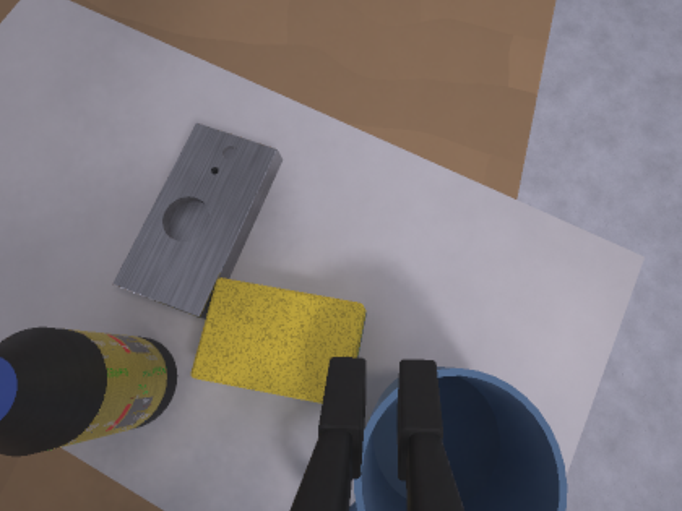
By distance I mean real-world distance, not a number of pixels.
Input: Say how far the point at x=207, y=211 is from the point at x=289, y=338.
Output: 4.4 inches
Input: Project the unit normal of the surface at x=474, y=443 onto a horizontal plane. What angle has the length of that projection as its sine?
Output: 0 deg
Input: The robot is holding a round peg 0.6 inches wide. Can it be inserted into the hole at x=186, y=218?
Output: yes
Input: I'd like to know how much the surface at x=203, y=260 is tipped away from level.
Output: 0 deg
